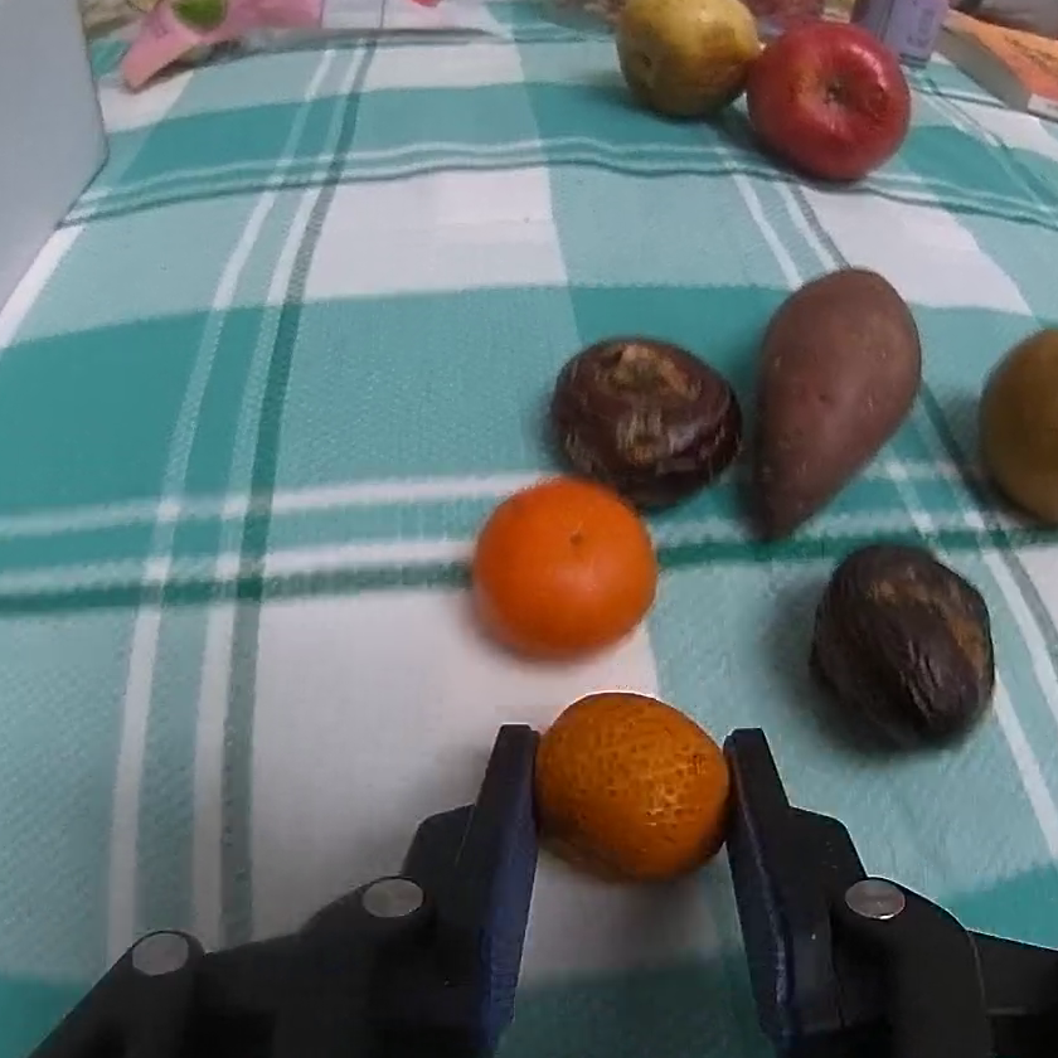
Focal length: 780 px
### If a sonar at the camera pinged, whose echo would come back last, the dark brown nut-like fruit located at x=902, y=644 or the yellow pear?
The yellow pear.

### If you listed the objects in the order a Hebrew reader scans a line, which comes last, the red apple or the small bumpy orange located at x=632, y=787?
The small bumpy orange.

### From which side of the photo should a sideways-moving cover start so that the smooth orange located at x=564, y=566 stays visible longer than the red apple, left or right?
Right.

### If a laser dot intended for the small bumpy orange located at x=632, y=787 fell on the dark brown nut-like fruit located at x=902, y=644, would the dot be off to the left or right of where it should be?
Right.

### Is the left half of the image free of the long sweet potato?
Yes.

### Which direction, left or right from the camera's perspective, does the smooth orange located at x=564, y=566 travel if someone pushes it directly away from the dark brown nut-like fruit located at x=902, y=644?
Left.

